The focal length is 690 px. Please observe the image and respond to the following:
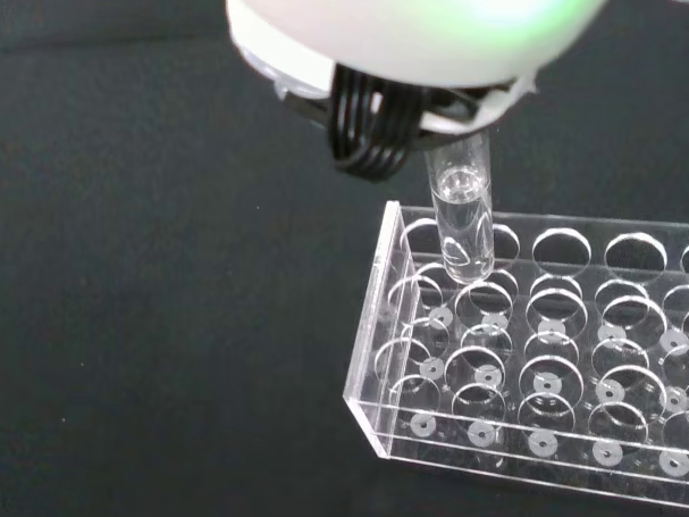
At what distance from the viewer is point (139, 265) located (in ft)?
1.196

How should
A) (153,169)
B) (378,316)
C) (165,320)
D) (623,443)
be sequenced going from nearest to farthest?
(378,316) < (623,443) < (165,320) < (153,169)

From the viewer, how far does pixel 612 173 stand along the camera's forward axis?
1.102ft

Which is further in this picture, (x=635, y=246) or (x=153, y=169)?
(x=153, y=169)

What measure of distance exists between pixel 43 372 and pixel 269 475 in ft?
0.428

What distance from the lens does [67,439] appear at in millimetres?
322

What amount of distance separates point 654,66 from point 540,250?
0.125 meters

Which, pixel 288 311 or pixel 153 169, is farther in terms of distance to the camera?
pixel 153 169

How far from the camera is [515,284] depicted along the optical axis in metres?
0.313

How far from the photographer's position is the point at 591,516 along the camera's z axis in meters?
0.263

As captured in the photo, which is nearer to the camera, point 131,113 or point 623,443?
point 623,443

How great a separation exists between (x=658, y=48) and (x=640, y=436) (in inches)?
8.27

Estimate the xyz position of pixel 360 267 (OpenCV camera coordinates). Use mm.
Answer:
(8, 4, 338)

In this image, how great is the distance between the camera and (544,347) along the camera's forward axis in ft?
0.972

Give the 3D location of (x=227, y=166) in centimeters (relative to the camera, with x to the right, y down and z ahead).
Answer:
(-6.5, -5.1, 38.7)

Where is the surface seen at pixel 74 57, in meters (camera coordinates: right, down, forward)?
(-0.177, -0.132, 0.460)

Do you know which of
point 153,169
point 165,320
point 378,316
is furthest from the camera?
point 153,169

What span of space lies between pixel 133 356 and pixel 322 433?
10.4 cm

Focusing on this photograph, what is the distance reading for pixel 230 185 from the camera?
0.379 meters

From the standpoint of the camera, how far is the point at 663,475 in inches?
10.38

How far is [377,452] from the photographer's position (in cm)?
28.5

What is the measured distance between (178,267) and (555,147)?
7.92 inches

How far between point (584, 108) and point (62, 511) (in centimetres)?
31.4
